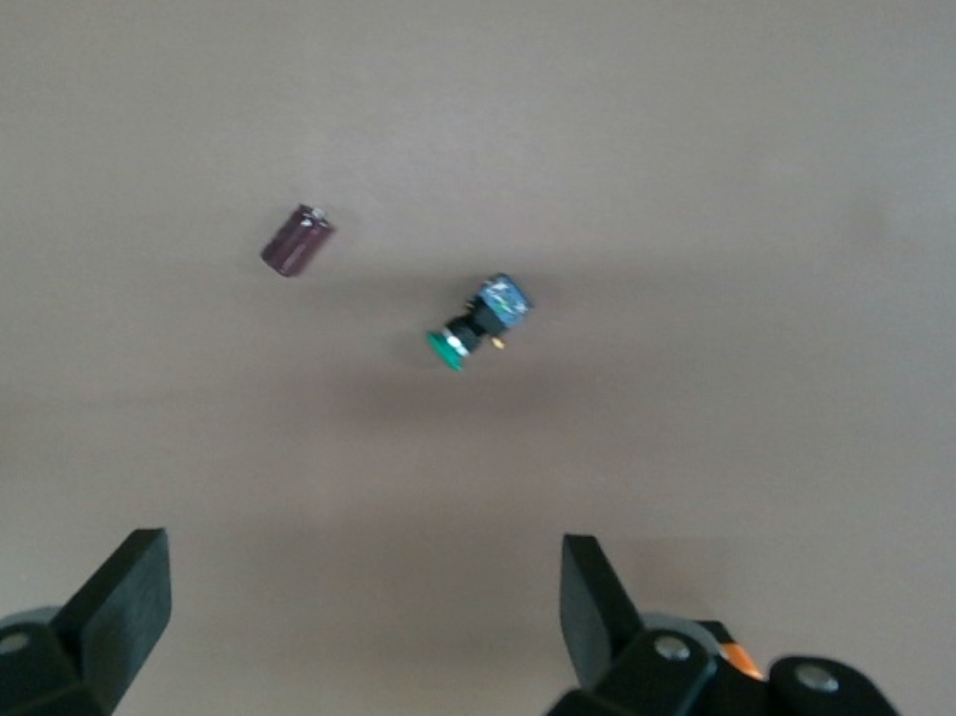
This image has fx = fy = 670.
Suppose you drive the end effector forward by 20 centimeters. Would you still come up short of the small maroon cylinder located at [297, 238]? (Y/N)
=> Y.
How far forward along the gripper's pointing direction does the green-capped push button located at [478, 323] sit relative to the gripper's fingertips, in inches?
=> 13.5 inches.
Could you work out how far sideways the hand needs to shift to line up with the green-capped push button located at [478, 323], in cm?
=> 6.2 centimeters to the right.
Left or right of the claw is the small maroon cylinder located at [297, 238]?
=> Left.
